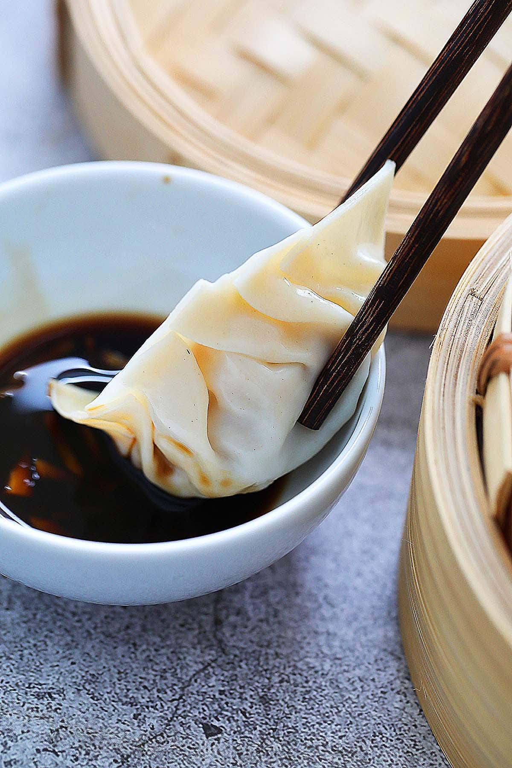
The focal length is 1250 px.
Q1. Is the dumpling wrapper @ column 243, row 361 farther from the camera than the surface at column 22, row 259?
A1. no

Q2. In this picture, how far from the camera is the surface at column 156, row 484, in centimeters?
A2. 25.4

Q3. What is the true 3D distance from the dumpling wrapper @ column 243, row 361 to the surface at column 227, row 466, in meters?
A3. 0.021

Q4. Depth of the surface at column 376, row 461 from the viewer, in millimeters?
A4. 293

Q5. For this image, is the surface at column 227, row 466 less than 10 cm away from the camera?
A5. no

